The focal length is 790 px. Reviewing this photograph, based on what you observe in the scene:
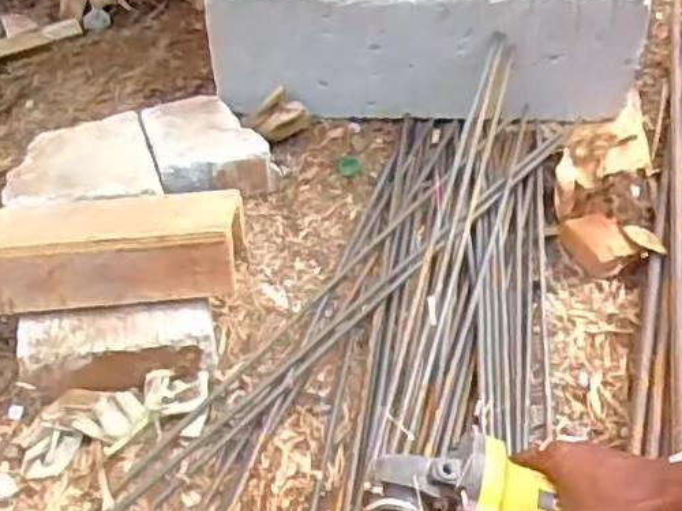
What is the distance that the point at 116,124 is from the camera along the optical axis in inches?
46.57

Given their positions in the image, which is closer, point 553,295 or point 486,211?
point 553,295

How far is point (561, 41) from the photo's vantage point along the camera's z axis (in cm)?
112.3

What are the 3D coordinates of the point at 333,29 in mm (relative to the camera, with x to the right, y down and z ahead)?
(-11, -326, 1139)

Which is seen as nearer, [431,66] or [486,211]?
[486,211]

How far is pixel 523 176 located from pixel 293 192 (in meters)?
0.314

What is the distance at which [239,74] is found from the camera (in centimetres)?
117.6

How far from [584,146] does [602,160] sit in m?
0.037

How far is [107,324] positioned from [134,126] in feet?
1.378

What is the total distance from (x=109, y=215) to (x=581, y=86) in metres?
0.698

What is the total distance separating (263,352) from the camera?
0.898 metres

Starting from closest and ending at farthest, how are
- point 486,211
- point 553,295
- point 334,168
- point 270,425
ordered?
1. point 270,425
2. point 553,295
3. point 486,211
4. point 334,168

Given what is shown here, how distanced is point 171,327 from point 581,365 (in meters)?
0.436

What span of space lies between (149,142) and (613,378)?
27.06 inches

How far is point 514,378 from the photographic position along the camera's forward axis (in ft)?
2.731

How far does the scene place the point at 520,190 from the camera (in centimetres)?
105.7

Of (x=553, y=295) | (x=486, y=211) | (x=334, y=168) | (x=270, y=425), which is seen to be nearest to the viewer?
(x=270, y=425)

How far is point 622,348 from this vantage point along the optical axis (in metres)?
0.863

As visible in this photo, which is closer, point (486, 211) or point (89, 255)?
point (89, 255)

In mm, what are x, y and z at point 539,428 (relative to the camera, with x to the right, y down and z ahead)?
(195, 170, 788)

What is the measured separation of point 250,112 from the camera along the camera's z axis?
1.221 meters

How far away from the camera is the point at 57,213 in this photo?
3.153ft

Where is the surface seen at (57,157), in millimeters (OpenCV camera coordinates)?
(-402, -139, 1119)
